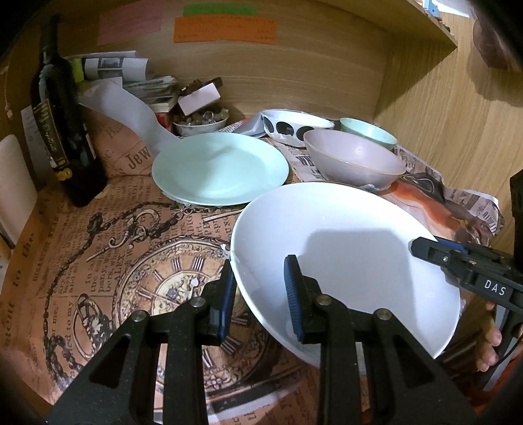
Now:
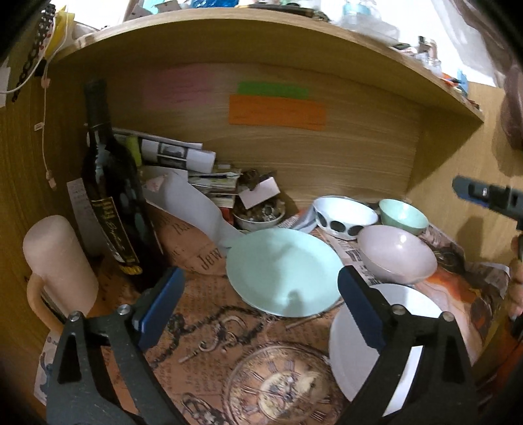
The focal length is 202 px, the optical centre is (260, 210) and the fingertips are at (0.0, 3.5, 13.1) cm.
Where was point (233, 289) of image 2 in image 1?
[156, 185]
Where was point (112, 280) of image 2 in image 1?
[52, 196]
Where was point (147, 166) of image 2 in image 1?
[89, 82]
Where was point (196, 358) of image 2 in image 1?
[102, 255]
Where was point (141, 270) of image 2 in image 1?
[71, 173]
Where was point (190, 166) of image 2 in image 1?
[126, 74]
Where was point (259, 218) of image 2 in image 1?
[197, 123]
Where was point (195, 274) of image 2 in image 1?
[125, 176]
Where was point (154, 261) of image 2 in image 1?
[84, 164]
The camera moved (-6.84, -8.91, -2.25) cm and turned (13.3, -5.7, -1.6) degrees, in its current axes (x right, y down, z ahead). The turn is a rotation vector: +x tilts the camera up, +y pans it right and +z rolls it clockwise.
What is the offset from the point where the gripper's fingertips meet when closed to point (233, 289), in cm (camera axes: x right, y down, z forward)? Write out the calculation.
Match in image 1: (156, 185)
Lens distortion: too large to triangulate
Depth by eye ≈ 27.2 cm
Right of the camera ≈ -3.8 cm
Down from the camera ≈ 11.3 cm
Offset = (right, down, depth) − fingertips = (-3.8, 11.3, 27.2) − (0.0, 3.5, 13.1) = (-3.8, 7.8, 14.1) cm
Would closing now pinch that exact spot? no
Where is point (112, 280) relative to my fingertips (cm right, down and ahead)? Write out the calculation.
Match in image 1: (52, 196)
Lens distortion: too large to triangulate
Depth by eye ≈ 22.7 cm
Right of the camera ≈ -21.9 cm
Down from the camera ≈ 10.4 cm
Offset = (right, down, depth) − fingertips = (-21.9, 10.4, 22.7) − (0.0, 3.5, 13.1) = (-21.9, 6.9, 9.6) cm
Would closing now pinch that exact spot? no
